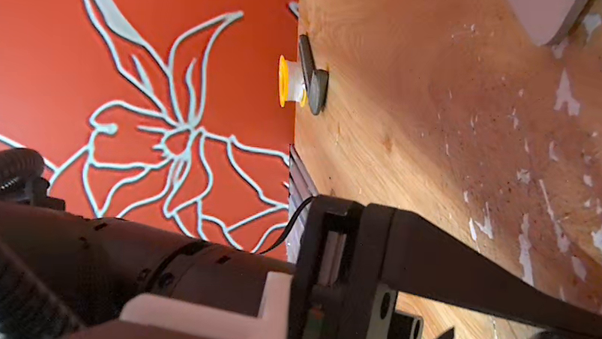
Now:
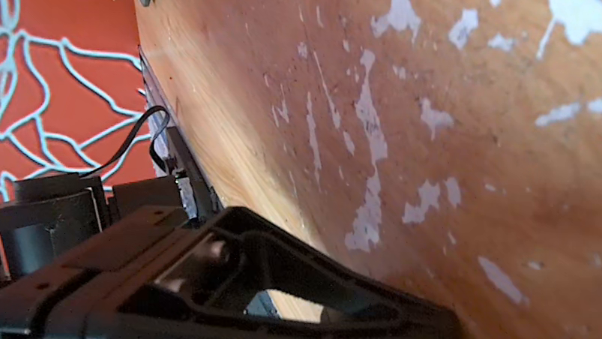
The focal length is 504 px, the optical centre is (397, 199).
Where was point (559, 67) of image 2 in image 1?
out of view
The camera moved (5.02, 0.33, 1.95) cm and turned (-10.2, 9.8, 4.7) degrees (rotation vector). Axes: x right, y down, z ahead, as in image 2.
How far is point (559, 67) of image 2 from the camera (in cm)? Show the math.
Match in image 1: out of view, so can't triangulate
Estimated depth ≈ 9.2 cm
